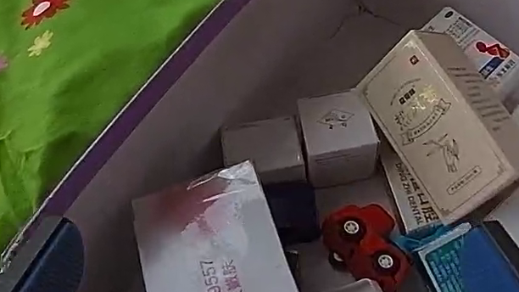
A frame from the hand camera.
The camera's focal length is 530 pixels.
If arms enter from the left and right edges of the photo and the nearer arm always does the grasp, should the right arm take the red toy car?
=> yes
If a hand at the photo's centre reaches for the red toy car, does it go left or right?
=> right
